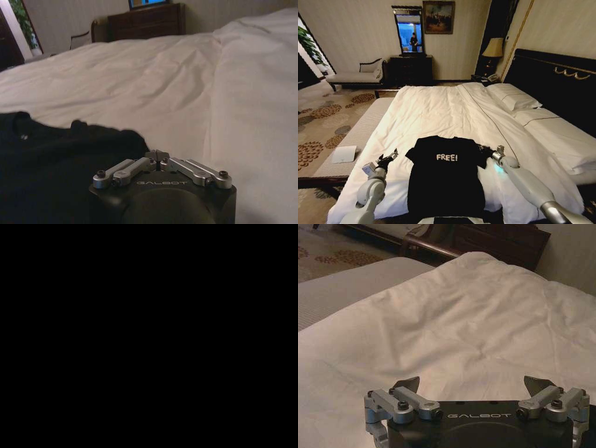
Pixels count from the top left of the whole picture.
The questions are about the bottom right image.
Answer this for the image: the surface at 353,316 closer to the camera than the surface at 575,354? Yes.
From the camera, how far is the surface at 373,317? About 44.3 cm.
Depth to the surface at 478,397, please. About 37.7 cm.
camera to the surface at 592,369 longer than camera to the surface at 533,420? Yes.
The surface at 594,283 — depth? About 309.1 cm.
